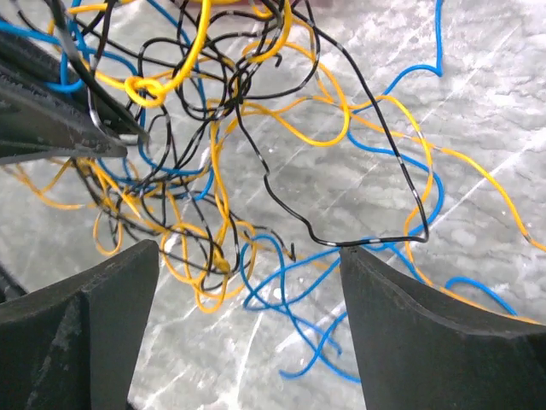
deeper of the point at (18,72) and the point at (343,78)	The point at (343,78).
depth of the point at (29,83)	11.3 cm.
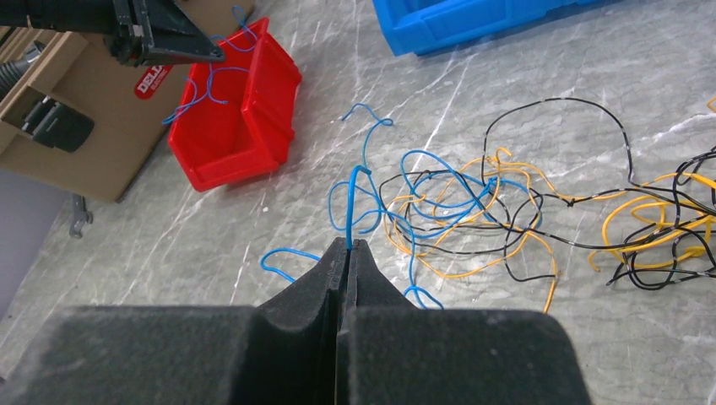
deeper of the point at (665,321) and the point at (561,66)	The point at (561,66).
depth of the point at (485,153)	30.5 cm.
